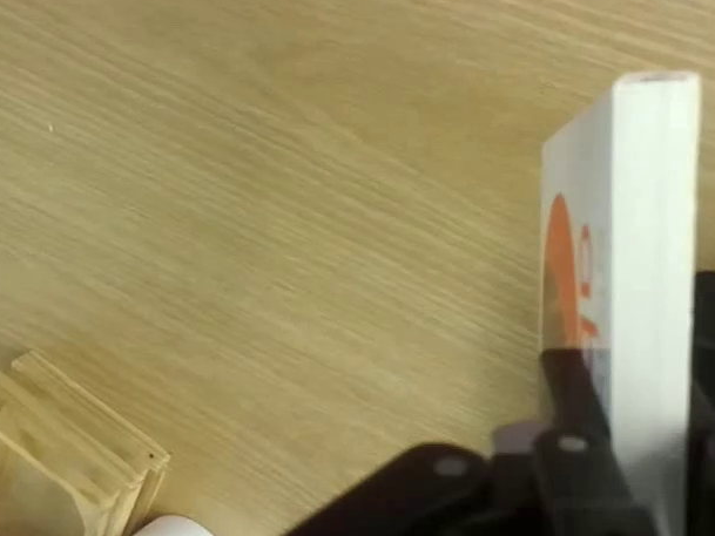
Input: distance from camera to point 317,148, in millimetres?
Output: Its depth is about 405 mm.
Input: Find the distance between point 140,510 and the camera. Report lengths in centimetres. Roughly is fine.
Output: Somewhere near 54 cm.
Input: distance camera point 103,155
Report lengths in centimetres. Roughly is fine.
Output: It's roughly 47 cm from the lens.
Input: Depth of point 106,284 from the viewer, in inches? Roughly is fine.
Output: 20 in.
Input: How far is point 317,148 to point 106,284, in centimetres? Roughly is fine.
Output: Around 17 cm, point to point.
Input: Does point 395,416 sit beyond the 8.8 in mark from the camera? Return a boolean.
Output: True
